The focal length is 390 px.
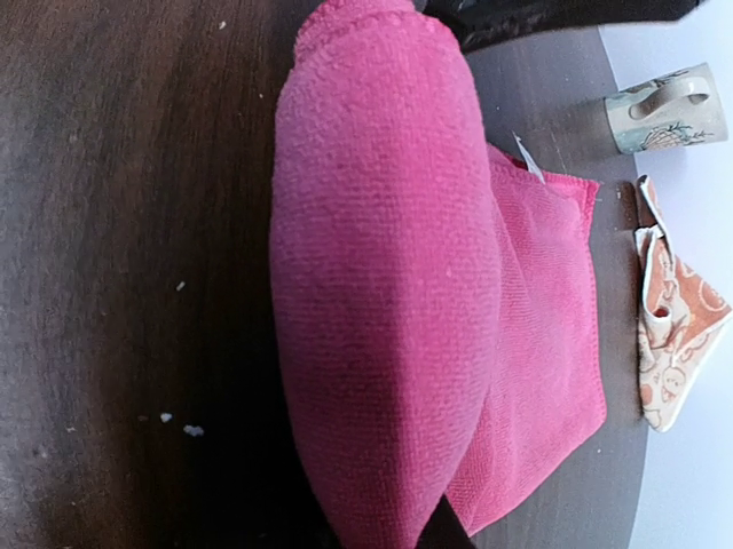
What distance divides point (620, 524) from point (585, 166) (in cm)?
43.3

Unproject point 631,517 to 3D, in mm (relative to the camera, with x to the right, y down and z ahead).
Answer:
(383, 362, 403)

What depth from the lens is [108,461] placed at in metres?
0.061

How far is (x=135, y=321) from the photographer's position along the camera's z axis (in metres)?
0.069

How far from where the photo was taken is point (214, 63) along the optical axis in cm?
8.3

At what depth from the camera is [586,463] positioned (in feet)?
0.768

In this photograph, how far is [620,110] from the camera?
0.348 m

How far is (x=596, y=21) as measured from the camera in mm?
75

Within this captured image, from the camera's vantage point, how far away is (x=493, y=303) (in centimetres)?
6.3

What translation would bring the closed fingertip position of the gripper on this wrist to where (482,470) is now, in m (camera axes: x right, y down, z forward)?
(0.035, 0.010, 0.020)

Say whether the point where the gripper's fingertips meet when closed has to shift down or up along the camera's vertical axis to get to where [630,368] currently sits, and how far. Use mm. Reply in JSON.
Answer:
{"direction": "down", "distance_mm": 45}

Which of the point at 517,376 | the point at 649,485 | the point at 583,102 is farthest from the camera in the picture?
the point at 649,485

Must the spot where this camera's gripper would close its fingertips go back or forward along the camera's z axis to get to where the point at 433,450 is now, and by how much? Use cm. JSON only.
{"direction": "back", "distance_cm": 3.5}

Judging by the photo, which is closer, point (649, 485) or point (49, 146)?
point (49, 146)

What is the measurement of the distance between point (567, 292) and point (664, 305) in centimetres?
29.8

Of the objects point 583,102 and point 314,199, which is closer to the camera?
point 314,199

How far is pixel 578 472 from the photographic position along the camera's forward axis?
8.75 inches

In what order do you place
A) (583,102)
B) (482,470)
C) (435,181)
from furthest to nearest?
(583,102), (482,470), (435,181)

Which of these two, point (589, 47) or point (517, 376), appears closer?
point (517, 376)

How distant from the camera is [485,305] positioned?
0.062 m

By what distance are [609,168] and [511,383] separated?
0.304 m

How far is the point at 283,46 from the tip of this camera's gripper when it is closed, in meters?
0.123

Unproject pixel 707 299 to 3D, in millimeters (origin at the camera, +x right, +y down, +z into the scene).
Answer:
(444, 36, 380)

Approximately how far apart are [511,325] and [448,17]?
0.105 m

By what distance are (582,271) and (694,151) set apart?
1.415 feet

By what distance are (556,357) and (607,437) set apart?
19.7cm

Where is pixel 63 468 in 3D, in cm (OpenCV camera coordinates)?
(-6.2, 4.0, 5.4)
